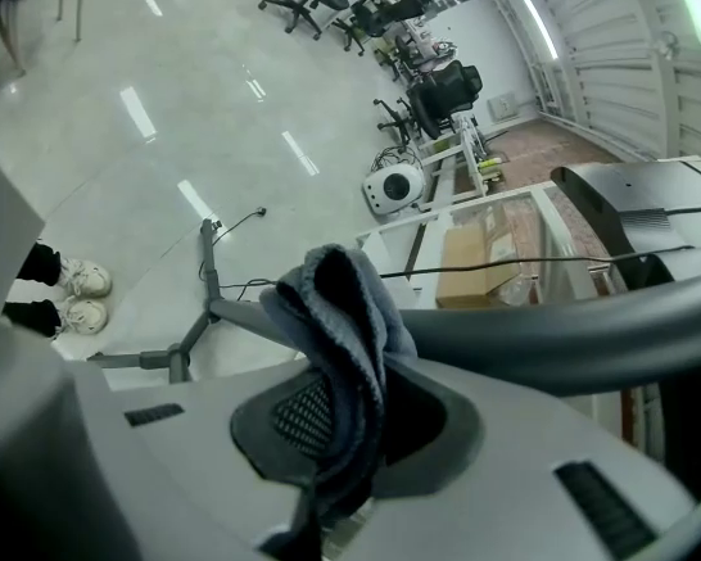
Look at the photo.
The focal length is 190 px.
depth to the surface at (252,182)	82.7 cm
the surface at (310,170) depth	110.3 cm
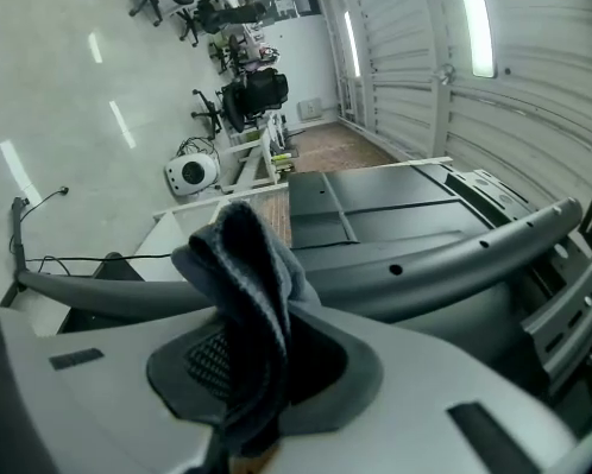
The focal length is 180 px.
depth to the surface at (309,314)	8.7 cm
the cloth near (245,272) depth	7.6 cm
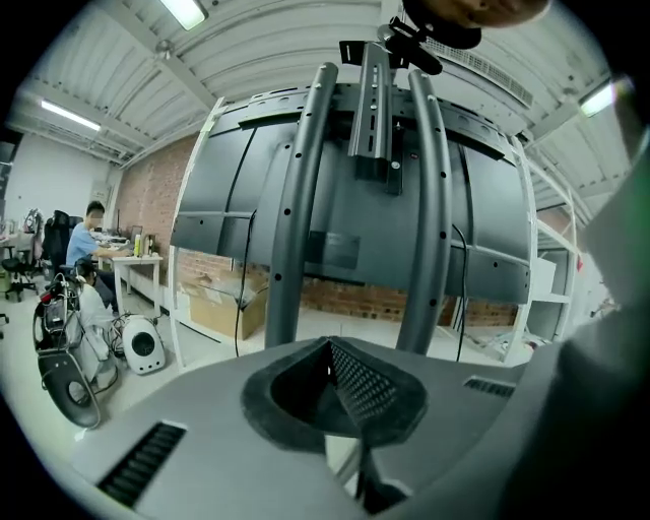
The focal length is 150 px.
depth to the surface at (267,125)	28.4 cm
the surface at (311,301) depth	120.7 cm
